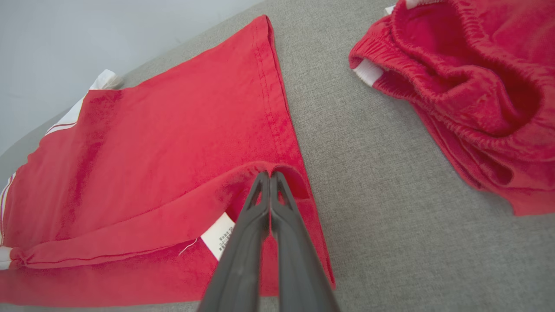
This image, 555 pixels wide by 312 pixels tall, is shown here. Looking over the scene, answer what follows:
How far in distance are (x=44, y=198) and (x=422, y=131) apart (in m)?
0.397

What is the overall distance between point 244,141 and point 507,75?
157 mm

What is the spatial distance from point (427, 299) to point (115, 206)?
24.6cm

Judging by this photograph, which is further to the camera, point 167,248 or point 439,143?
point 167,248

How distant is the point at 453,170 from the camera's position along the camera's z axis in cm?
12.0

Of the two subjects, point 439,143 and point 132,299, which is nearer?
point 439,143

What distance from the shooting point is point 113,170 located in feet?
0.710

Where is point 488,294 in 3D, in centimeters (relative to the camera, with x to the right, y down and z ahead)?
(10.6, 7.0, 10.0)

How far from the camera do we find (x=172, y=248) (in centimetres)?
15.6

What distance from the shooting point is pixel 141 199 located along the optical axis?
18.6cm

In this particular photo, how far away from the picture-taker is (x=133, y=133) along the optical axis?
0.230 metres

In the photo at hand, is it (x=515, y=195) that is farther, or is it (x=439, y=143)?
(x=439, y=143)

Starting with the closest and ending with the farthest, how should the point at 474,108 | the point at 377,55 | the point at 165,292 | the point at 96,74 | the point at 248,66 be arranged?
the point at 474,108 → the point at 377,55 → the point at 165,292 → the point at 248,66 → the point at 96,74

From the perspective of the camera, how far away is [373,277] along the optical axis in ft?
0.384

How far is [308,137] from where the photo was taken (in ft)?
0.518

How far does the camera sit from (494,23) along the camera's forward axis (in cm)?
11.2

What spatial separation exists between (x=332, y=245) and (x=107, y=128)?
280mm

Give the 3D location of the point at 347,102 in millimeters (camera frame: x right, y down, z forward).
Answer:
(52, -39, 159)

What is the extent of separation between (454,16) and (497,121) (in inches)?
2.51

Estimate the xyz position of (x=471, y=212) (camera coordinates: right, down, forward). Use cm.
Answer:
(10.6, 3.2, 11.2)

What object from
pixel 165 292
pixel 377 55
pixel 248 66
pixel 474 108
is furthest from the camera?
pixel 248 66

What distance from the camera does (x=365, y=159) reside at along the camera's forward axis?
0.453 ft

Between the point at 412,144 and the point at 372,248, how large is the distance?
0.225ft
